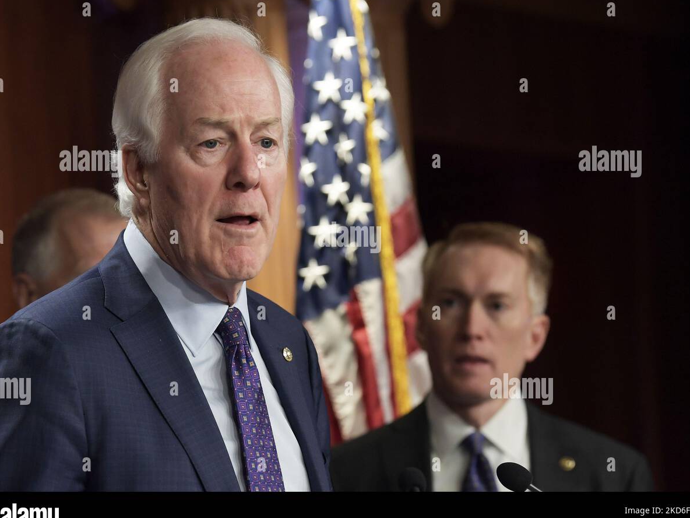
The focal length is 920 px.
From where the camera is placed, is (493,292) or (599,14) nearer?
(493,292)

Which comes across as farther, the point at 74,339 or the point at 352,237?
the point at 352,237

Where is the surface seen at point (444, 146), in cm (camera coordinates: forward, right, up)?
(450, 49, 55)

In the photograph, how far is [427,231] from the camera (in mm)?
4304

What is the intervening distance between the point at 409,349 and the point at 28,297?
59.4 inches

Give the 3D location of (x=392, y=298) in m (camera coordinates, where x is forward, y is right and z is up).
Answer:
(3.68, 0.19, -0.16)

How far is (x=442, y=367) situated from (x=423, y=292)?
0.33 meters

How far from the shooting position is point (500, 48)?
4.53 m

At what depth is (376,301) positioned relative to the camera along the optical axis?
145 inches

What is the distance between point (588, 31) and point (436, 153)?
972mm

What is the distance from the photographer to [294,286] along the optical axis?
147 inches

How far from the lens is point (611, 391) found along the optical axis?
14.5 ft

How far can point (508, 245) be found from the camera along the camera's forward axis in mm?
3417

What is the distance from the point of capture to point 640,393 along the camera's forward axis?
173 inches

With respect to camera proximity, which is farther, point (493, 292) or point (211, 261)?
point (493, 292)

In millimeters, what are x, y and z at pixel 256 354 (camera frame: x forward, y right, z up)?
(2027, -195, -212)

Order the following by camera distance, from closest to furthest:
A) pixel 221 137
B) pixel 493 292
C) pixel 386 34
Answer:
pixel 221 137
pixel 493 292
pixel 386 34

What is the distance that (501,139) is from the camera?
4.52 meters

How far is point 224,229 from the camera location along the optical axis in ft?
6.53

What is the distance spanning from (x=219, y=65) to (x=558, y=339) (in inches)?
112

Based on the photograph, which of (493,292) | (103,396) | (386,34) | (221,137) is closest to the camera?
(103,396)

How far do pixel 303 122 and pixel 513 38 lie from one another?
4.58 feet

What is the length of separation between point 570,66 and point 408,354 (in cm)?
177
